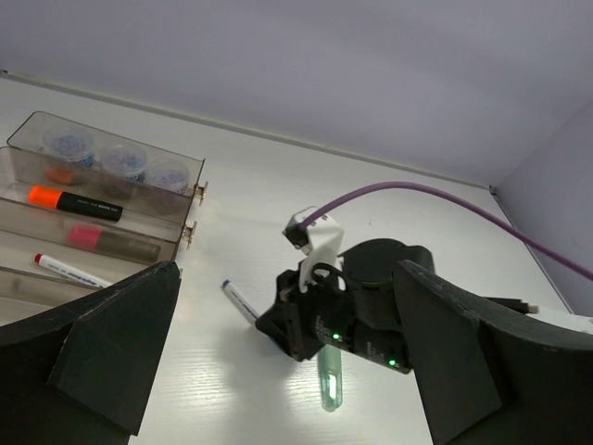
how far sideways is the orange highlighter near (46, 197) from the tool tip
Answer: 12.1 inches left
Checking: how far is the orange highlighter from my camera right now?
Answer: 17.5 inches
